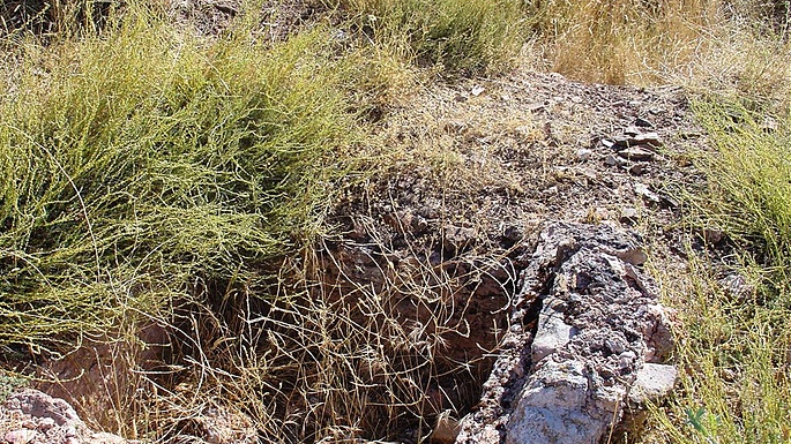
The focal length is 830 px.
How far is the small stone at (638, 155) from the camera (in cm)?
304.1
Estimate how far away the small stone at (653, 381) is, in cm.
218.2
